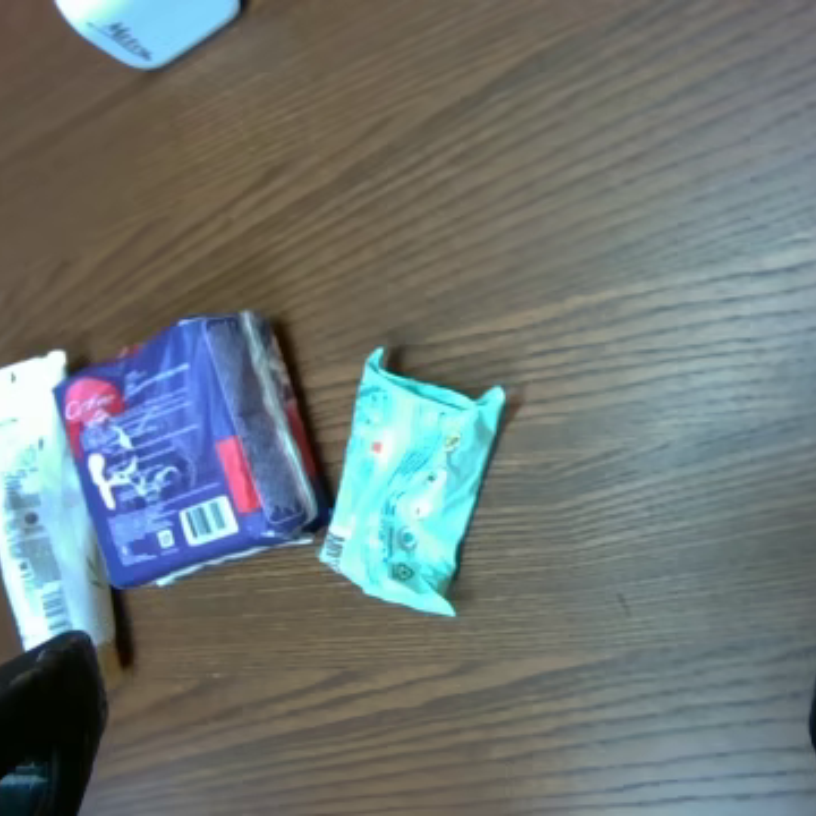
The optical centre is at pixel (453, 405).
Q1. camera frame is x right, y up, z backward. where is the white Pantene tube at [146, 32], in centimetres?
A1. (-17.7, 21.5, -42.1)

